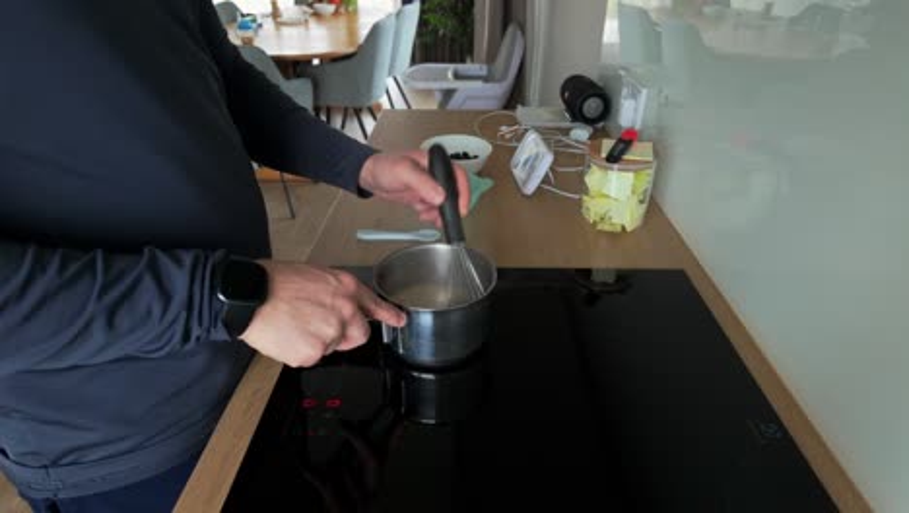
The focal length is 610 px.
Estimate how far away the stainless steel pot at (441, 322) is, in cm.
72.0
